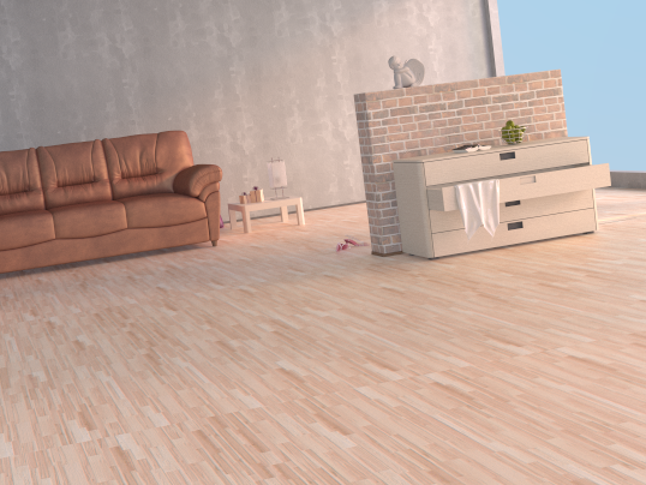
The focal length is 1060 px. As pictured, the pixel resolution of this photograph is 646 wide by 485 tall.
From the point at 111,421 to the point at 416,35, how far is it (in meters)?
7.77

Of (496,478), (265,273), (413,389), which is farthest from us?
(265,273)

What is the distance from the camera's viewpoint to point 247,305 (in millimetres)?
5687

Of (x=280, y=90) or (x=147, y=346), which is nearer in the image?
(x=147, y=346)

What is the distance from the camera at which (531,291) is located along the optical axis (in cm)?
522

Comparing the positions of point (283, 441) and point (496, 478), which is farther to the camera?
point (283, 441)

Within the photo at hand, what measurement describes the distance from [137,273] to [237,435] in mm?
4197

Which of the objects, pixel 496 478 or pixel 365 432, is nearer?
pixel 496 478

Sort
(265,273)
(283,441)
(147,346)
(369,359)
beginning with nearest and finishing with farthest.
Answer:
(283,441)
(369,359)
(147,346)
(265,273)

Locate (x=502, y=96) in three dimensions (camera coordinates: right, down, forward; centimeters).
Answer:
(118, -96, 708)

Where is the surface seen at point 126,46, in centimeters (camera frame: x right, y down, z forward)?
(-184, -184, 982)

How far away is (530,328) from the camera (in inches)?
175

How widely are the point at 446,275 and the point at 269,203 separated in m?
3.54

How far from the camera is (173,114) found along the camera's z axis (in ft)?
32.9

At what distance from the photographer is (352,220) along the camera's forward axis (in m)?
9.25

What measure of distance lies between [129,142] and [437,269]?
3.76 m

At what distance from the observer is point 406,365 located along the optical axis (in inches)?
160

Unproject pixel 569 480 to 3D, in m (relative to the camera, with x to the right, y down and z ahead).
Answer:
(0.61, 0.59, 2.74)

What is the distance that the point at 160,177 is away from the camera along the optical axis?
8.92 metres

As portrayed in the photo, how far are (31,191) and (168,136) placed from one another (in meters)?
1.26

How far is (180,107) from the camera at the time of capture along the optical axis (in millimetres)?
10046

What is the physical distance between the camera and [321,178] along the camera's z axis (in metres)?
10.6

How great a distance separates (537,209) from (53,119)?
4.91m
